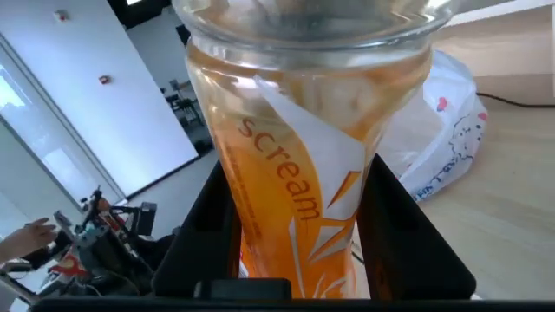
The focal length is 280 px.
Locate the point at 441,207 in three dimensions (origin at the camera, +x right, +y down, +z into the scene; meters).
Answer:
(0.207, 0.061, 0.350)

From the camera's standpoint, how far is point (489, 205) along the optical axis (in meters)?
0.324

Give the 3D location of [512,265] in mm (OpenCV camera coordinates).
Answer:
(219, 99, 260)

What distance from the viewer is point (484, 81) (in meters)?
0.593

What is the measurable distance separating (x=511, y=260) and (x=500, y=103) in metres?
0.352

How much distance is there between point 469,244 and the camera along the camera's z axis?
0.295 m

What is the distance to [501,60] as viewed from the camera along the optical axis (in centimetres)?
61.6

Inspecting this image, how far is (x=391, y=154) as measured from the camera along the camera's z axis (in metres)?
0.468

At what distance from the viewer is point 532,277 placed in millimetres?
245

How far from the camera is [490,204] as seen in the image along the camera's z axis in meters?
0.324

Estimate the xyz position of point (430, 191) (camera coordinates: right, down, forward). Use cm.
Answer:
(19.2, 4.1, 35.0)

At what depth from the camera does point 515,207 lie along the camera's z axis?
1.007ft

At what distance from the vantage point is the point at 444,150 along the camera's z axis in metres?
0.348

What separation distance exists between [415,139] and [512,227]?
0.185 m
